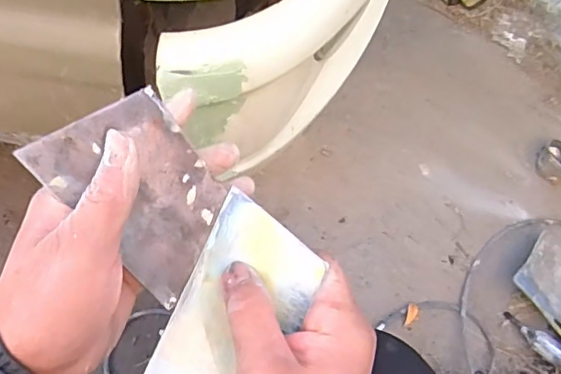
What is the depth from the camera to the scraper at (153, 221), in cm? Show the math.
Edge pixels: (18, 149), (173, 306)
Actual span parallel to the image plane ~ 12.5 cm
Span in the image = sqrt((173 - 18)**2 + (306 - 149)**2) = 221 px
Focal length ~ 540 px
Depth = focal length * actual span / span in the image = 540 * 12.5 / 221 = 30.5 cm
